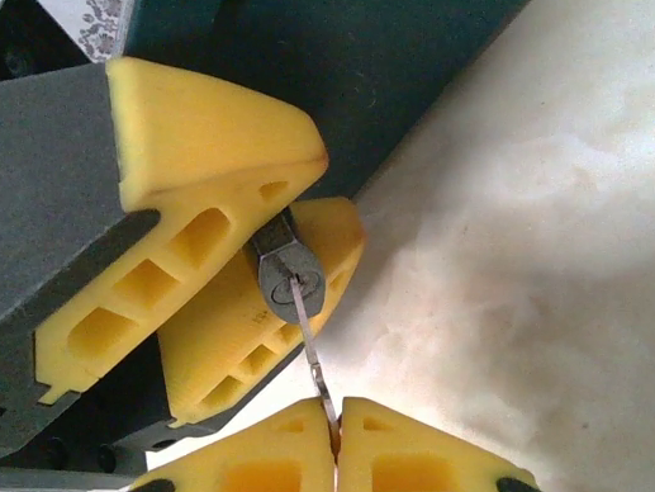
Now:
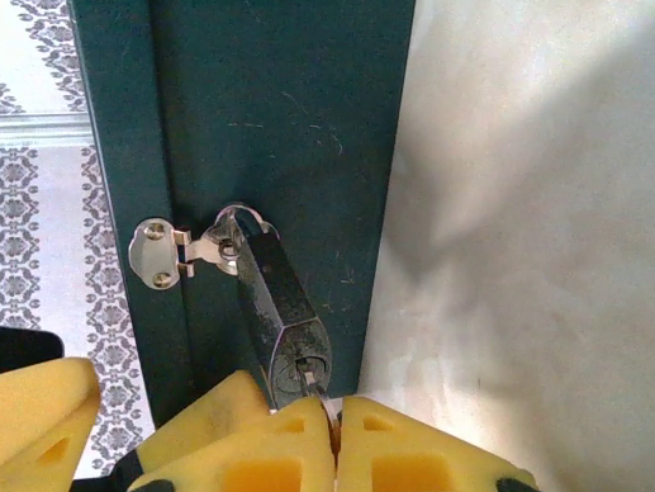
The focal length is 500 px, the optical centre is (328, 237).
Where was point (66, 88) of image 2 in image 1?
out of view
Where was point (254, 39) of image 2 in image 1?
out of view
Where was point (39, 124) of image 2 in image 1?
out of view
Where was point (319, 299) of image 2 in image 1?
hidden
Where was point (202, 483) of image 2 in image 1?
on the gripper
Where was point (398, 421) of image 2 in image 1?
on the gripper
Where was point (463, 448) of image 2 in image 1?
on the gripper
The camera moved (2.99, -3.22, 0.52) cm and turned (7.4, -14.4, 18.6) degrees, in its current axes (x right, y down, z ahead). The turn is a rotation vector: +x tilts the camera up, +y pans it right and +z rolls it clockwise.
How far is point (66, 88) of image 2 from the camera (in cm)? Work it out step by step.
In image 1: out of view, so can't triangulate
Depth by eye ~ 71.8 cm
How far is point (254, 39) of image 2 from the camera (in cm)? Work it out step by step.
In image 1: out of view, so can't triangulate
Depth by eye ~ 11.2 cm
